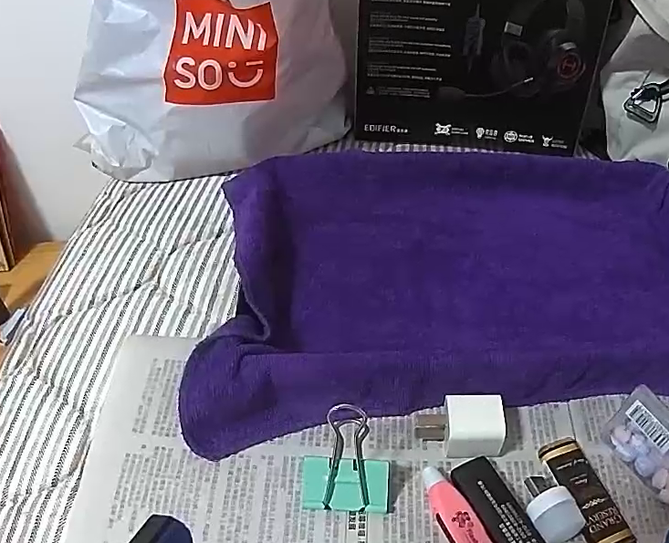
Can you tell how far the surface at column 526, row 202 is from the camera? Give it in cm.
Approx. 43.2 centimetres
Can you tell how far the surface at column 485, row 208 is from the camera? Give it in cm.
Approx. 42.9 centimetres
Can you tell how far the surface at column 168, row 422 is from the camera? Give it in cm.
Approx. 29.7 centimetres
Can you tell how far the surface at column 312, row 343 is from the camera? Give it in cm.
Approx. 33.2 centimetres
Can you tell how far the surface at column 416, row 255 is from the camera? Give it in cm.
Approx. 38.8 centimetres
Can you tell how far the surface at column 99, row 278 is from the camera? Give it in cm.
Approx. 39.9 centimetres
